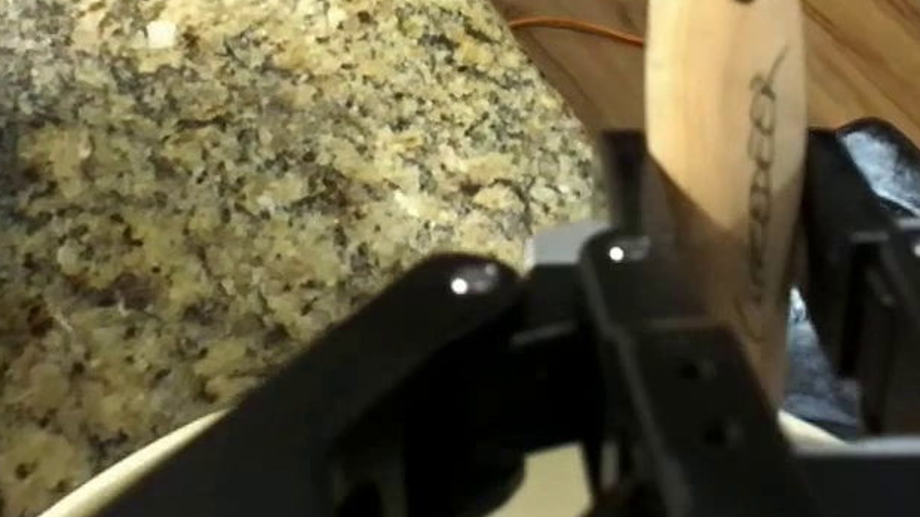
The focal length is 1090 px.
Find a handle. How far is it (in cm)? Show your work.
Position in the image: (724, 76)
Opposite edges: (646, 127), (806, 127)
Span in the image = 806 - 646 = 160 px
Real span ≈ 2.2 cm
Distance from the camera = focal length × real span / span in the image = 1090 × 2.2 / 160 = 15.0 cm
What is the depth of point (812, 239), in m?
0.149
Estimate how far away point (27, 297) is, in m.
0.389
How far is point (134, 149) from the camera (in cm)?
42.9
